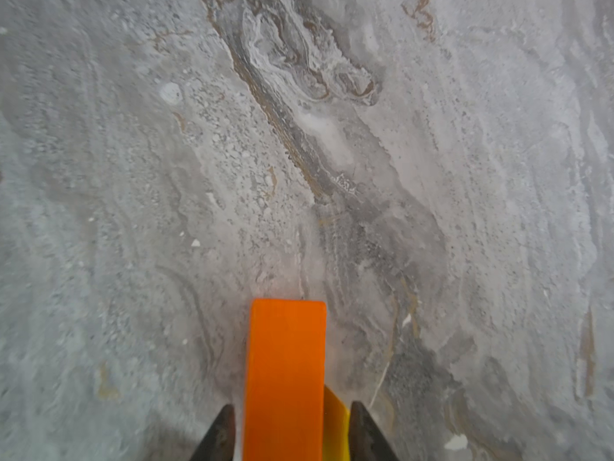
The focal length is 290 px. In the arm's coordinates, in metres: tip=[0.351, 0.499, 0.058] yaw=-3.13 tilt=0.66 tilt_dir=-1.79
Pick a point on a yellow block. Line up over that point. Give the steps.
Yellow block: at (335, 440)
Going straight down, the gripper lands at: (291, 410)
Offset right in the image ≈ 0.017 m
Offset up in the image ≈ -0.010 m
Image right, in the arm's axes = (cos(yaw), sin(yaw)) = (cos(-3.13), sin(-3.13)) = (-1.000, -0.012)
Image up, in the arm's axes = (-sin(yaw), cos(yaw)) = (0.012, -1.000)
Move = offset right × image right + offset up × image up = 0.017 × (-1.000, -0.012) + (-0.010) × (0.012, -1.000) = (-0.017, 0.010) m
Target = tip + move = (0.351, 0.499) + (-0.017, 0.010) = (0.334, 0.509) m
Length of the move = √((-0.017)² + 0.010²) = 0.01972 m
Lined up to begin with (within 0.02 m)? 0.01972 < 0.02, so yes
